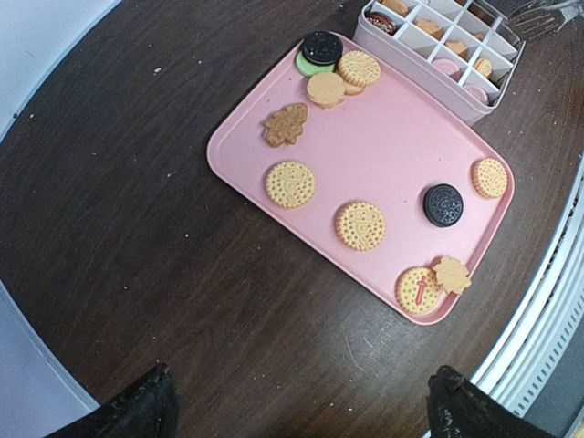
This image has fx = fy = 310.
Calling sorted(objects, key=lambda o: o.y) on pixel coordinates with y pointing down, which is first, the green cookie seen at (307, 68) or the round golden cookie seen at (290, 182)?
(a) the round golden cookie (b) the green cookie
b
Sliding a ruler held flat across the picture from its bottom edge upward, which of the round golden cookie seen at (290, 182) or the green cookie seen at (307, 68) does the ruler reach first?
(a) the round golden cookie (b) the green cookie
a
